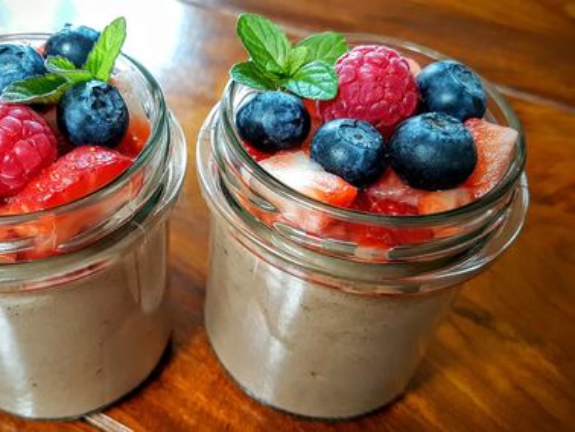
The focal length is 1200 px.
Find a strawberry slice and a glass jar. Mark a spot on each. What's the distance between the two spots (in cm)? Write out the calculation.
Strawberry slice: pixel (69, 189), depth ~ 25.5 cm
Glass jar: pixel (47, 271), depth ~ 25.8 cm
Gap across the image ~ 1.8 cm
Depth gap = 25.8 - 25.5 = 0.3 cm
Distance = sqrt(gap across the image**2 + depth gap**2) = sqrt(1.8**2 + 0.3**2) = 1.8 cm
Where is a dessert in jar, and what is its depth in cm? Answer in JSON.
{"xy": [347, 210], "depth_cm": 25.2}
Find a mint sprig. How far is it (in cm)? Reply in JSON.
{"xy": [70, 70], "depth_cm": 26.7}
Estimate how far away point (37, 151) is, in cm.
25.8
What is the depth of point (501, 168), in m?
0.266
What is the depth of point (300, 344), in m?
0.287
